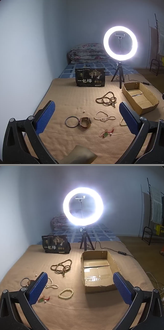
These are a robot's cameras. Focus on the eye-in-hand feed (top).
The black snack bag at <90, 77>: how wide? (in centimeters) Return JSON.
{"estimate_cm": 14.7}
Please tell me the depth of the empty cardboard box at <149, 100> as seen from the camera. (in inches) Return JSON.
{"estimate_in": 15.1}
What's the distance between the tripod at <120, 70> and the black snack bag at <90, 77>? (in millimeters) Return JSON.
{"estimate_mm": 249}
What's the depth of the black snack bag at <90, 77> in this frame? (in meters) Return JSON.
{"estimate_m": 0.611}
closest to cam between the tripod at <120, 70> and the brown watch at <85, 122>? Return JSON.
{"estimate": "brown watch"}
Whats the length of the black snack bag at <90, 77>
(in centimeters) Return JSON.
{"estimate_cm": 23.7}
